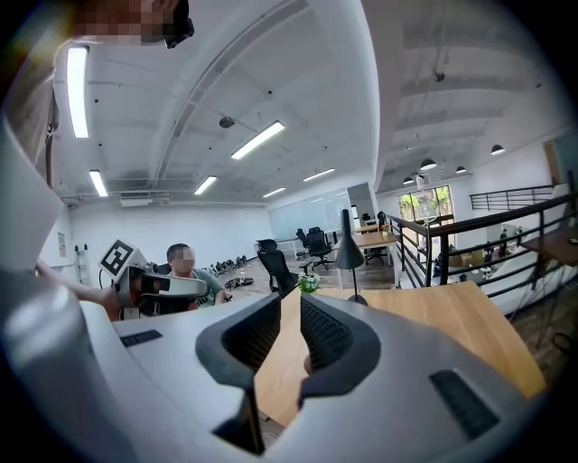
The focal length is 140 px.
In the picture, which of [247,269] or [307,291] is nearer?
[307,291]

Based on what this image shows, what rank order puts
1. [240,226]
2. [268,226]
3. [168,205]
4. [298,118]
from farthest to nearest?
[268,226]
[240,226]
[168,205]
[298,118]

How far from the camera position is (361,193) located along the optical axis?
4944 millimetres

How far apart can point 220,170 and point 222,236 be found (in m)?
2.507

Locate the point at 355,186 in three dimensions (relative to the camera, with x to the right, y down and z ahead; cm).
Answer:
(260.8, -165.3, 500.3)

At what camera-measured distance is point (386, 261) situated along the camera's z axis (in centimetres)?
259.1

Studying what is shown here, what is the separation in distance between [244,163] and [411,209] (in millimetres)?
6612

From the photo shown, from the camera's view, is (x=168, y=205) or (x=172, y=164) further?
(x=168, y=205)

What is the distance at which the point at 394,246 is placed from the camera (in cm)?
164.9

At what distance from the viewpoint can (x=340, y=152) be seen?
4522mm

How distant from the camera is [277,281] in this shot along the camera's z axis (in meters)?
1.699

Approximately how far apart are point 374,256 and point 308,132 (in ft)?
11.722

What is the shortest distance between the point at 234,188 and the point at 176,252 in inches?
206.31

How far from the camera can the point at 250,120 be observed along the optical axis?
2.396 metres

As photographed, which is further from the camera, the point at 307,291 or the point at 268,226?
the point at 268,226

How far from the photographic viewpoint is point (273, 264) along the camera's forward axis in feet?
5.474

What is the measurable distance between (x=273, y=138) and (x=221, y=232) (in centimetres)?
390.1

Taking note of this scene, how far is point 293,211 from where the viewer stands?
6113 mm

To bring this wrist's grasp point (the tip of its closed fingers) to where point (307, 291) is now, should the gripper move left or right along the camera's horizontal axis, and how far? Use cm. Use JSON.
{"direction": "right", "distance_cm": 11.2}

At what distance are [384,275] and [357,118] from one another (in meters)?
3.690

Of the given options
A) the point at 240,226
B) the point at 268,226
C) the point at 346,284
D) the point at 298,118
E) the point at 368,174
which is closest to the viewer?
the point at 346,284

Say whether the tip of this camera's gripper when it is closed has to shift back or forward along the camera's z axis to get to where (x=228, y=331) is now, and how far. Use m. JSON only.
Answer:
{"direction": "back", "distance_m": 0.055}

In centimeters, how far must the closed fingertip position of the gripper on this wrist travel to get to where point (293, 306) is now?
80.5

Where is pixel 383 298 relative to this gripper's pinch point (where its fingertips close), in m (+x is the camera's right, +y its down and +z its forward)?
(0.521, 0.337, 0.507)

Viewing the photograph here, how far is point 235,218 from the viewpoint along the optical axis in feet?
18.663

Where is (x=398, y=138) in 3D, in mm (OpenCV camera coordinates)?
(3361, -2763, 3079)

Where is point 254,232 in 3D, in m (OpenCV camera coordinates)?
(-1.674, 0.220, 6.234)
